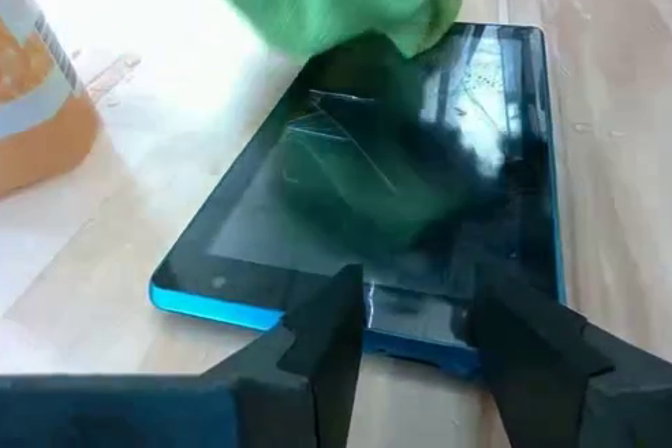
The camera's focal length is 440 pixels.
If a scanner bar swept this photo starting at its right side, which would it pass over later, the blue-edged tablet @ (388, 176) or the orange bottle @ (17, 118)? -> the orange bottle
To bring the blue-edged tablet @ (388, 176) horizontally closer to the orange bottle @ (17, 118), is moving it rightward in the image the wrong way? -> yes
